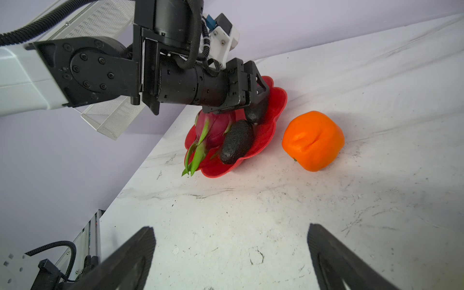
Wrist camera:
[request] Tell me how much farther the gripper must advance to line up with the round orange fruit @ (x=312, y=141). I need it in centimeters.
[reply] About 11.8 centimeters.
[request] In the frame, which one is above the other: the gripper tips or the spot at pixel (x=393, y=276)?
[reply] The gripper tips.
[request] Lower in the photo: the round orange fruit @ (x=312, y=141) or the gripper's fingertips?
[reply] The gripper's fingertips.
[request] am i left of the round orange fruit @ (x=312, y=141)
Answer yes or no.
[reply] yes
